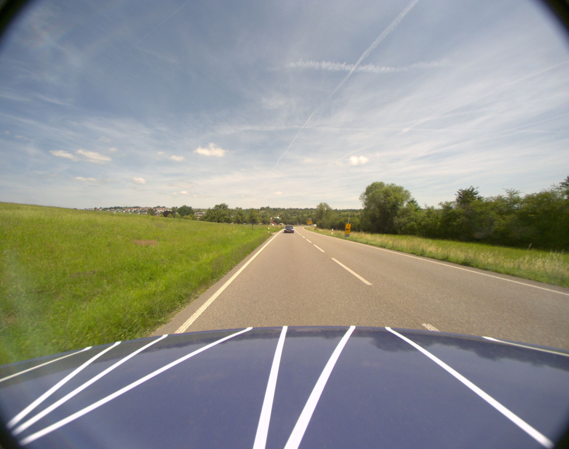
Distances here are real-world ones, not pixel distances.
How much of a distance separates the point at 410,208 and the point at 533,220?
2548cm

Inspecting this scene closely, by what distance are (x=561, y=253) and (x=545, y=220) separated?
3.86m

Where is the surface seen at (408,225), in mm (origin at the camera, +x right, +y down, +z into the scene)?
(28490, -353, 46195)

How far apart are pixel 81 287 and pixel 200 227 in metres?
19.5

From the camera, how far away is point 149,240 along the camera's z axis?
1164cm

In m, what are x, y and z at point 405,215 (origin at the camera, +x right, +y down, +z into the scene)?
(29.67, -2.81, 49.55)

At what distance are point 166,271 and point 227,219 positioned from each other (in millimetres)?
53517

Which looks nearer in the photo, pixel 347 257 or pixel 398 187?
pixel 347 257

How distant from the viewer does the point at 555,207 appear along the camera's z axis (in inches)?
842

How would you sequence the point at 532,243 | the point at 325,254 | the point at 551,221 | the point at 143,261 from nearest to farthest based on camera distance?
the point at 143,261
the point at 325,254
the point at 551,221
the point at 532,243

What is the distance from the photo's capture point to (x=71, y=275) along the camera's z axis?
5404 millimetres

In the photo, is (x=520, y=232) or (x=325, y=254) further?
(x=520, y=232)

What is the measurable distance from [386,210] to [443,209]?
15372 mm

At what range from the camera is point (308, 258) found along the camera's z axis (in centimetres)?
965

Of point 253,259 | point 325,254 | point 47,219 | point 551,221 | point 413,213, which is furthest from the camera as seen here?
point 413,213

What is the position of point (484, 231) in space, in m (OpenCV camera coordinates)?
(28.62, 0.64, 28.78)

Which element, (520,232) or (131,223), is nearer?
(131,223)

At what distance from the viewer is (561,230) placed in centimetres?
2087

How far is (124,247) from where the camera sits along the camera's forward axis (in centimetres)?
907

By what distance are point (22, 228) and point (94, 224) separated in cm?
584

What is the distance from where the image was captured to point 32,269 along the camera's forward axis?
5.45 metres

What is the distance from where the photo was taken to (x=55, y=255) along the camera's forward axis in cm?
667

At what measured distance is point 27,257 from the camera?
6.07 metres
